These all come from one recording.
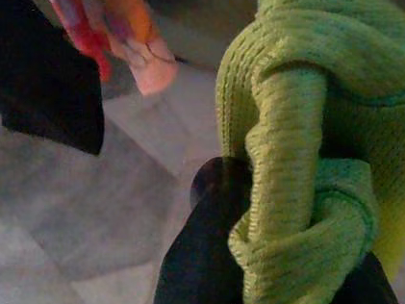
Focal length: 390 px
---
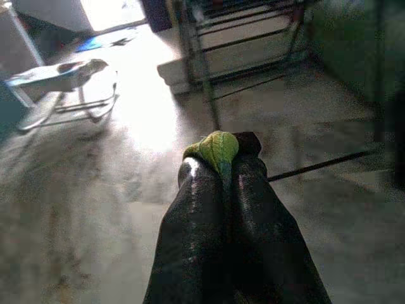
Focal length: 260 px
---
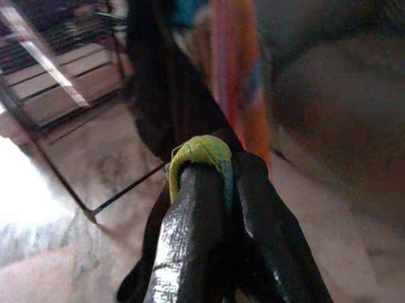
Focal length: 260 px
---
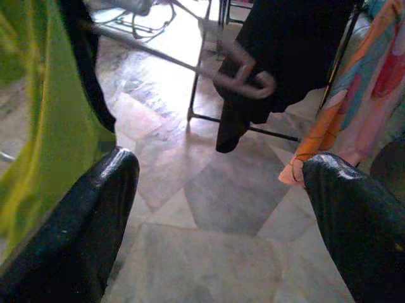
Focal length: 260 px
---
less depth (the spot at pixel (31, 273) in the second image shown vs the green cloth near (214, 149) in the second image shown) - the green cloth near (214, 149) in the second image shown
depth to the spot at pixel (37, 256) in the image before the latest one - 34 in
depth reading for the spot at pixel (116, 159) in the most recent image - 3 in
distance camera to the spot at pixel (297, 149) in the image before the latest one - 32 in
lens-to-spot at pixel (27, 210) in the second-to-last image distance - 40 in
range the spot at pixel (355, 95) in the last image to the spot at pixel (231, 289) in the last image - 23 in
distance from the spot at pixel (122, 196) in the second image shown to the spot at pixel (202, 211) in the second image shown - 38 in
